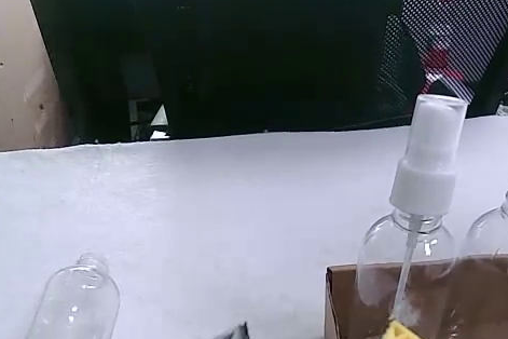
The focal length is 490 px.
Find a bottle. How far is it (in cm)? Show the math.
Location: (410, 234)
Edges: (368, 232), (455, 251)
Size in pixels = √((455 - 368)² + (251 - 232)²) = 89 px
True size ≈ 3.8 cm
Distance = focal length × true size / size in pixels = 490 × 3.8 / 89 = 20.9 cm
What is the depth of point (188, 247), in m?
0.34
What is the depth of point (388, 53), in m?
0.56
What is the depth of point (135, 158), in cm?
44.1
